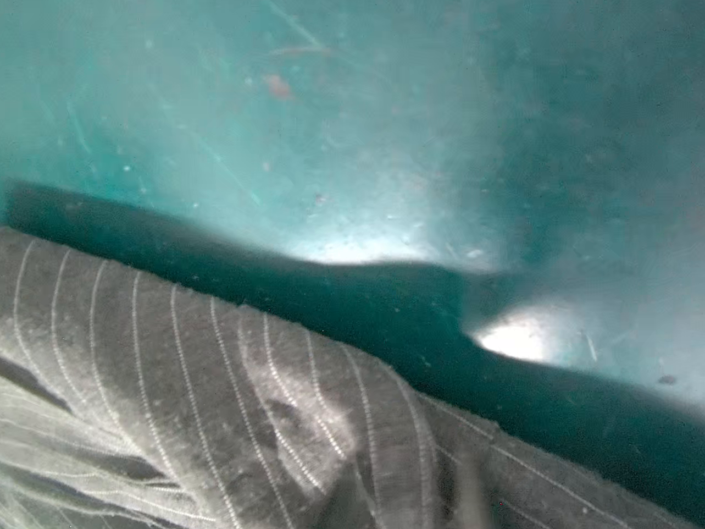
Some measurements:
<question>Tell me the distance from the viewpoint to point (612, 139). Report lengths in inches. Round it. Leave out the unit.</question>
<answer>3</answer>
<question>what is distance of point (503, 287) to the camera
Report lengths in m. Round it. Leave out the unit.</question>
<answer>0.10</answer>
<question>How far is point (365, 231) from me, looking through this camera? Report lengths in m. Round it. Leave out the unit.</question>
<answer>0.11</answer>
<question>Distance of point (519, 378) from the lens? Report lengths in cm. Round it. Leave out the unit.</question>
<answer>11</answer>
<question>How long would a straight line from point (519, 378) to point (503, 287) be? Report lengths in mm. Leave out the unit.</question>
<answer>31</answer>
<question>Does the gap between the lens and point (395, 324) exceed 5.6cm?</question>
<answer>yes</answer>
